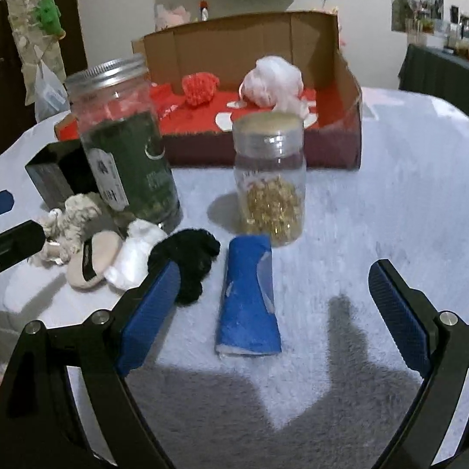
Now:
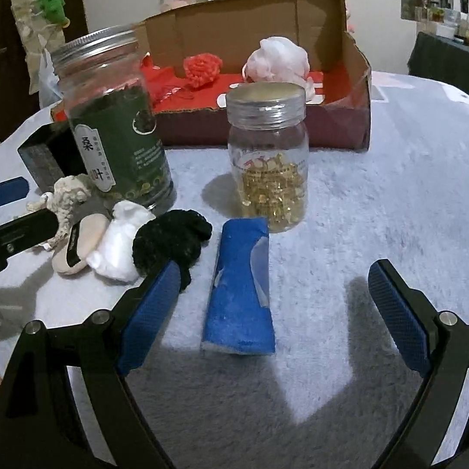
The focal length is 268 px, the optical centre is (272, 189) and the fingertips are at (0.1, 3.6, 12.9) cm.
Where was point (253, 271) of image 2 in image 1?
[259, 282]
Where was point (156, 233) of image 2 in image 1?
[172, 250]
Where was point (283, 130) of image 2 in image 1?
[284, 159]
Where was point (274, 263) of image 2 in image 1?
[278, 274]
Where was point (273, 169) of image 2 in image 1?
[273, 190]
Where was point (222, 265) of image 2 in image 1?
[231, 277]
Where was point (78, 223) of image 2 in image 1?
[89, 239]
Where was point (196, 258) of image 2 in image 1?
[207, 271]
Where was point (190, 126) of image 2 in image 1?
[193, 147]
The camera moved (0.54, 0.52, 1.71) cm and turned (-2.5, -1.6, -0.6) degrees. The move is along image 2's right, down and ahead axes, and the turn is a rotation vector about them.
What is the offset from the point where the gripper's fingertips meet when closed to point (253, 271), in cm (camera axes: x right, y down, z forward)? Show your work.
Match in image 1: (259, 282)
Lens distortion: small
Without the rotation = (259, 282) rotated by (2.5, 1.6, 0.6) degrees = (266, 269)
Parallax in x = 266 - 253 = 13 px
Pixels from centre = 266 - 272 = -6 px
Depth = (focal length * move right - pixels from centre * move ahead) / parallax = (268 * 0.54 - (-6) * 1.71) / 13 = (144.72 - (-10.26)) / 13 = 154.98 / 13 = 11.9 cm
Right of the camera = (x - centre x) * depth / focal length = (253 - 272) * 11.9 / 268 = -0.8 cm
Down from the camera = (y - centre y) * depth / focal length = (271 - 189) * 11.9 / 268 = 3.6 cm
Offset = (right, down, depth) - fingertips = (-0.8, 3.6, 11.9) - (0.1, 3.6, 12.9) = (-0.9, 0.0, -1.0) cm
Between the fingers? yes
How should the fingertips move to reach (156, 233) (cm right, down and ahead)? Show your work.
Match in image 1: (172, 250)
Lens distortion: large, but it mostly cancels out here
Without the rotation = (172, 250) rotated by (2.5, 1.6, 0.6) degrees = (181, 236)
Parallax in x = 181 - 156 = 25 px
Pixels from centre = 181 - 272 = -91 px
Depth = (focal length * move right - pixels from centre * move ahead) / parallax = (268 * 0.54 - (-91) * 1.71) / 25 = (144.72 - (-155.61)) / 25 = 300.33 / 25 = 12.0 cm
Right of the camera ~ -5.6 cm
Down from the camera ~ 2.1 cm
Offset = (right, down, depth) - fingertips = (-5.6, 2.1, 12.0) - (0.1, 3.6, 12.9) = (-5.7, -1.5, -0.9) cm
Between the fingers? no
